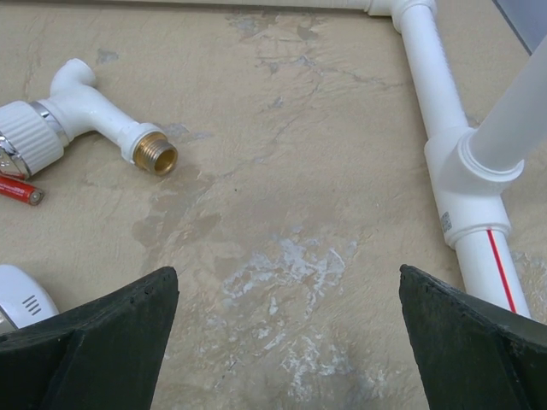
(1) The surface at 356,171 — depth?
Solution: 235mm
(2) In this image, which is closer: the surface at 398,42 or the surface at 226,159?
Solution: the surface at 226,159
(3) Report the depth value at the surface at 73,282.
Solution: 197mm
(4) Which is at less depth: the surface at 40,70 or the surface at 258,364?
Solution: the surface at 258,364
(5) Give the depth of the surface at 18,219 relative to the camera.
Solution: 214mm
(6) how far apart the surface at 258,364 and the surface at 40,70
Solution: 253mm
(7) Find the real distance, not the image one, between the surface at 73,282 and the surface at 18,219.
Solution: 53mm
